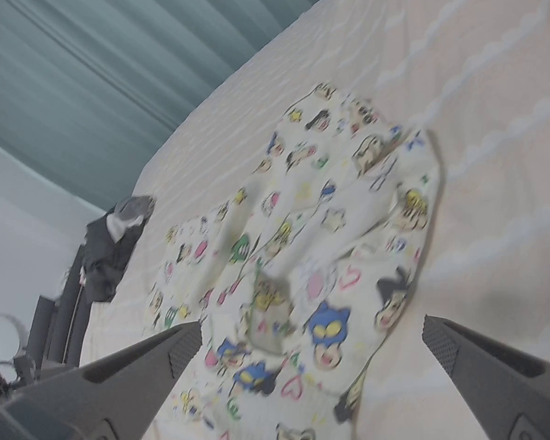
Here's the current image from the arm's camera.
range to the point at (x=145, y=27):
109.2 cm
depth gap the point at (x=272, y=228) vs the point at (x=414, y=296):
15.1 cm
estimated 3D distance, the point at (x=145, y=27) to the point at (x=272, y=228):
159.0 cm
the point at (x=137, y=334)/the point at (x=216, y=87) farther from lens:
The point at (x=216, y=87)
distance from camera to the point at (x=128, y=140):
176.5 cm
